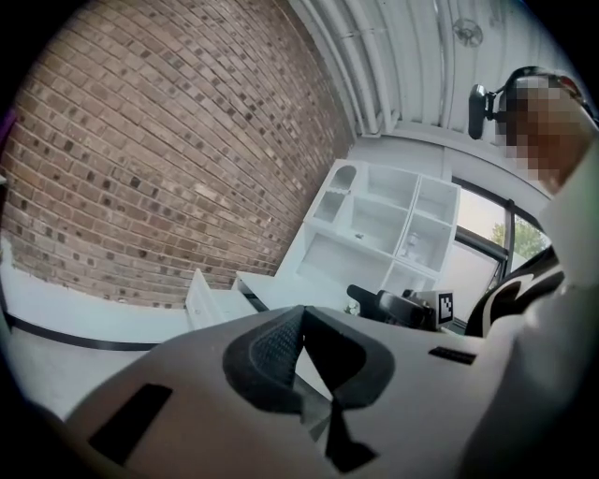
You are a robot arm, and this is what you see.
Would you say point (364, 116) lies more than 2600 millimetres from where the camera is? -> No
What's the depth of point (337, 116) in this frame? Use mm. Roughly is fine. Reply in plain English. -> Depth: 1120 millimetres.
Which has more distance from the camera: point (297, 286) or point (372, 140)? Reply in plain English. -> My answer is point (372, 140).
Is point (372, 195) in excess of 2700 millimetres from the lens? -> No
